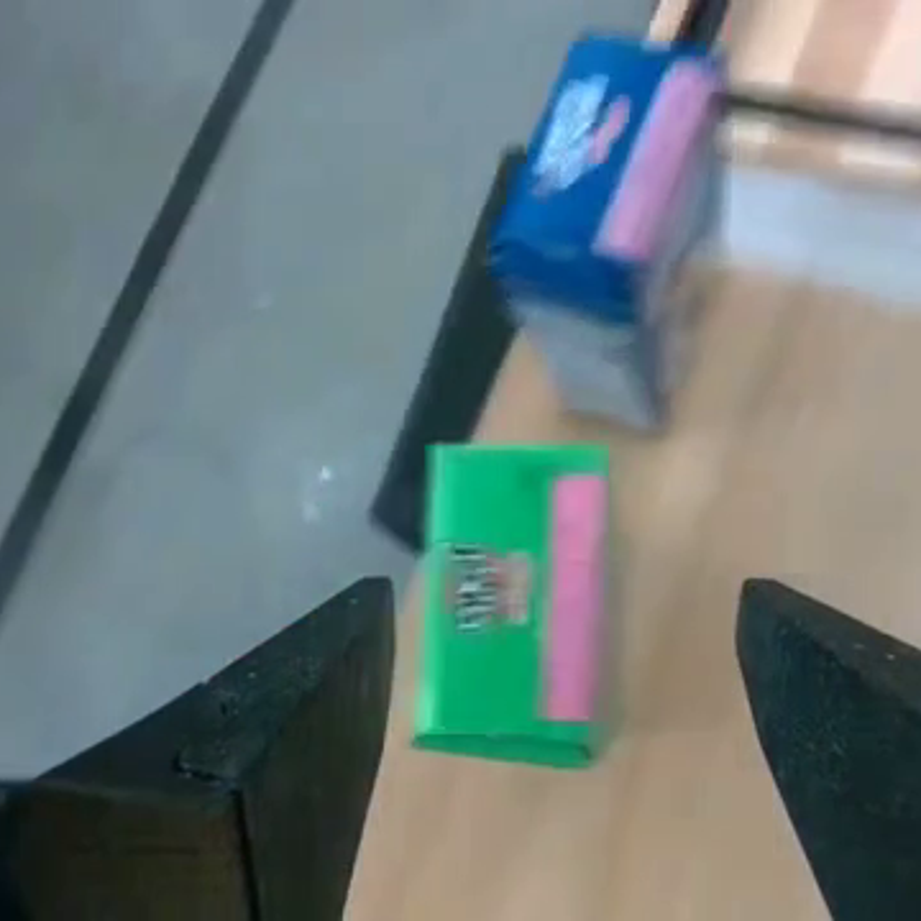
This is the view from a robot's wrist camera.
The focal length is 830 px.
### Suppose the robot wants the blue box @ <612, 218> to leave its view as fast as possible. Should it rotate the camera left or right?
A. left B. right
A

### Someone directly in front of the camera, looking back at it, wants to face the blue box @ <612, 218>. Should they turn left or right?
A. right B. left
B

